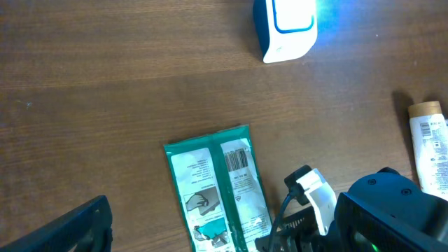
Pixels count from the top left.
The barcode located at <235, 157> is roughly four centimetres across.
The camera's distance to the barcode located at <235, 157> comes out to thirty-seven centimetres.
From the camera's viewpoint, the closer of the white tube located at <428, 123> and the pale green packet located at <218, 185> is the pale green packet.
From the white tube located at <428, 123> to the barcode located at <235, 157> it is thirty-eight centimetres.
